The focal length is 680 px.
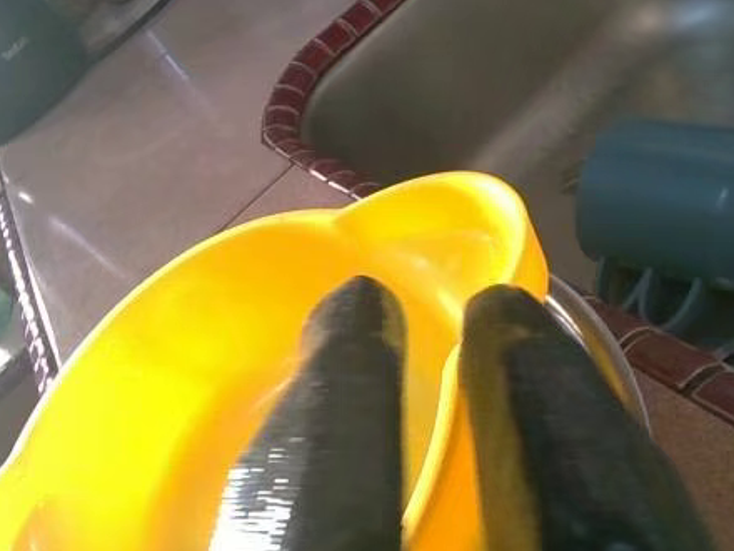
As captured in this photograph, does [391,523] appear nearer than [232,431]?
Yes

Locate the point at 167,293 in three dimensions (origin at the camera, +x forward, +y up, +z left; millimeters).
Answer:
(178, -5, 53)

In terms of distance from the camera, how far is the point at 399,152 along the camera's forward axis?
0.422 meters

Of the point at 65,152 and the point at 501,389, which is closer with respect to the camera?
the point at 501,389

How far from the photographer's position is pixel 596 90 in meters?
0.470

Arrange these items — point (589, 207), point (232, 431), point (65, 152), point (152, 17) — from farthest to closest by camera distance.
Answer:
point (152, 17) > point (65, 152) > point (589, 207) > point (232, 431)

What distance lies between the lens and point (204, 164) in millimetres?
367

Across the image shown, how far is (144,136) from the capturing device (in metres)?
0.447

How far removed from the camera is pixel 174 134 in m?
0.420

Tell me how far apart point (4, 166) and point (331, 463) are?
2.018 feet

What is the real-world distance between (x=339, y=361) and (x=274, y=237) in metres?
0.097

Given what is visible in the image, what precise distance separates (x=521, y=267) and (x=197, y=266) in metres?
0.092

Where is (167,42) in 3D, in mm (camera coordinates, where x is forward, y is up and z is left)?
(563, 197, 168)

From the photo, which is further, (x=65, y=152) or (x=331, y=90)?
(x=65, y=152)

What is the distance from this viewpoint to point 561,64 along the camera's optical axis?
46.8 centimetres

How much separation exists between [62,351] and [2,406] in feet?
1.002

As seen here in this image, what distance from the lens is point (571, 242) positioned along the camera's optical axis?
0.402 metres

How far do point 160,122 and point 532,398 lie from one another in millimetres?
421

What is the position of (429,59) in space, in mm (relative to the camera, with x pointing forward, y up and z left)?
(419, 137, -39)

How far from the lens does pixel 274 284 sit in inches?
6.90

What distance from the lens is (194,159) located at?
0.379 m

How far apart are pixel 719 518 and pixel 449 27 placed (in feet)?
1.157

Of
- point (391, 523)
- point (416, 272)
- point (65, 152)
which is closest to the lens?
point (391, 523)
